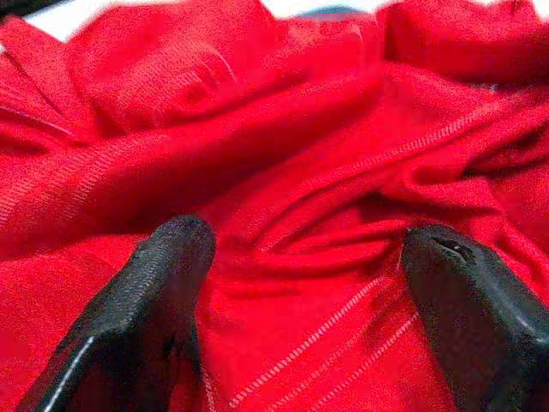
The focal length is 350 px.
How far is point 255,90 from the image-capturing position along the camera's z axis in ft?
0.314

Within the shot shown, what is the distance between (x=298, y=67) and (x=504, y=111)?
61 millimetres

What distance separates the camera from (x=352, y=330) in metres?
0.092

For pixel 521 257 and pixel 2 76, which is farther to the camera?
pixel 2 76

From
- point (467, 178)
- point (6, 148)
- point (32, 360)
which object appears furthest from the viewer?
point (6, 148)

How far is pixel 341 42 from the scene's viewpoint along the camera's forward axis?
0.108 meters

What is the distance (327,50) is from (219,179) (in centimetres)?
5.1

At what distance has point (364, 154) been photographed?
0.105 m

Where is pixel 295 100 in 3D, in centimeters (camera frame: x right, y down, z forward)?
(0.5, -2.9, 9.5)

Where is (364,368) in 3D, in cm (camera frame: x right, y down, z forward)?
(2.2, 4.0, 8.6)

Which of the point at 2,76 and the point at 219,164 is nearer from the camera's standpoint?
the point at 219,164

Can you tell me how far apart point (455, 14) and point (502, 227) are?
70 mm

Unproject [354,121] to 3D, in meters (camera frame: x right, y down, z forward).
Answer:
(0.024, -0.026, 0.107)

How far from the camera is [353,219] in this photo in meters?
0.106

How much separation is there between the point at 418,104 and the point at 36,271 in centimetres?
11.7

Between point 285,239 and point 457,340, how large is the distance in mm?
50

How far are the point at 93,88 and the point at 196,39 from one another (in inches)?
1.36

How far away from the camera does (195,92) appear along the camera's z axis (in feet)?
0.306

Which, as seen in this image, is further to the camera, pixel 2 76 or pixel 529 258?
pixel 2 76

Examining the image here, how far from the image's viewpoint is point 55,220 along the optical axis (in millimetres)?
94

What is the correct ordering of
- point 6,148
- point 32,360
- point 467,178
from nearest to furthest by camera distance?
1. point 32,360
2. point 467,178
3. point 6,148

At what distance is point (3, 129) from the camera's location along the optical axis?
0.124 meters

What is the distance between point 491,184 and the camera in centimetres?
10.4
